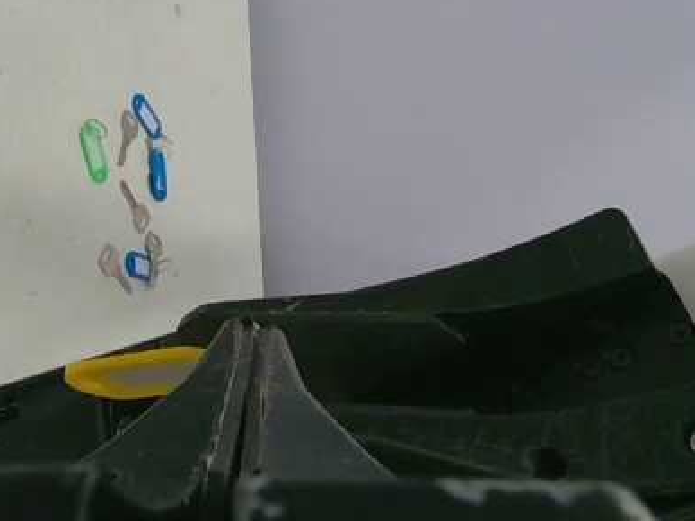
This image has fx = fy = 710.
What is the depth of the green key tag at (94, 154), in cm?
56.6
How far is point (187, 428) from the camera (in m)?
0.089
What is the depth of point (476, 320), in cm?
18.2
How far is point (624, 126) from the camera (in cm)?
77.4
